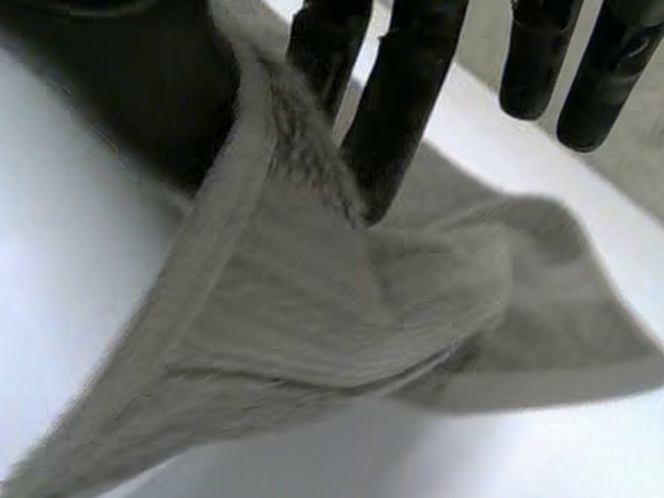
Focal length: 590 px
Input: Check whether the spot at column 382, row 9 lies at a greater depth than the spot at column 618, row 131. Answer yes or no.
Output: yes
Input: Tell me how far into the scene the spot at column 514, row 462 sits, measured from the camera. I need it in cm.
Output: 34.9 centimeters
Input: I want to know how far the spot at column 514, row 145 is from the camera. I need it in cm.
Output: 64.2 centimeters
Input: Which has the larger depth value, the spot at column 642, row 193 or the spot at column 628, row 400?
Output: the spot at column 642, row 193
